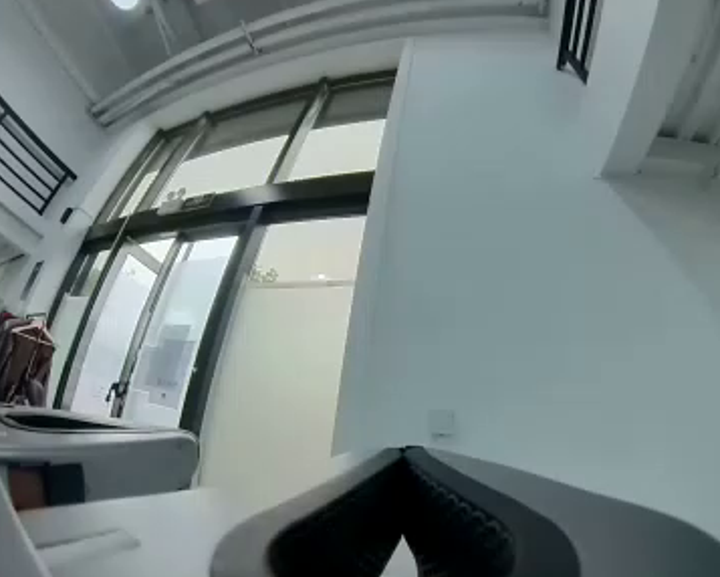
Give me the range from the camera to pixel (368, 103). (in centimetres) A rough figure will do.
252 centimetres.
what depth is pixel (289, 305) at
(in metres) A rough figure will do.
1.64 metres.
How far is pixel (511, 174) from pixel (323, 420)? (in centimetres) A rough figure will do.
142 centimetres.
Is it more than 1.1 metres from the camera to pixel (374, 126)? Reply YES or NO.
YES.
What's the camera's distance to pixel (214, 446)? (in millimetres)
1399 millimetres.
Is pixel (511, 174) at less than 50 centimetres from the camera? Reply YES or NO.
NO.
